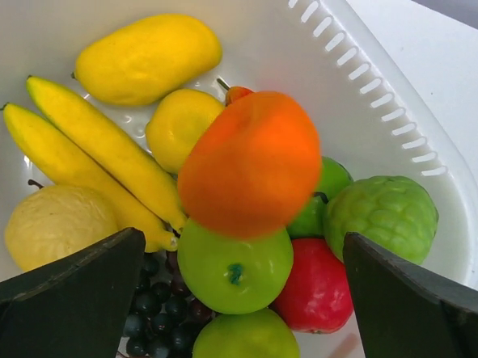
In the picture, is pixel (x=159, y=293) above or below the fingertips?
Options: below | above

below

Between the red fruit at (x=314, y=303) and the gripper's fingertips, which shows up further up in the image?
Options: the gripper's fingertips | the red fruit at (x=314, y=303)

the gripper's fingertips

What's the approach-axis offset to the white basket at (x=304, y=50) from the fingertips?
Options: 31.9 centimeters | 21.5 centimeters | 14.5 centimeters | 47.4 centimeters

14.5 centimeters

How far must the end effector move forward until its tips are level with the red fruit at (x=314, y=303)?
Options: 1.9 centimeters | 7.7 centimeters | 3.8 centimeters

1.9 centimeters

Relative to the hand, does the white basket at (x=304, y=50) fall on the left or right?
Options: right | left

right

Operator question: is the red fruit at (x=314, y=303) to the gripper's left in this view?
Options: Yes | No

No

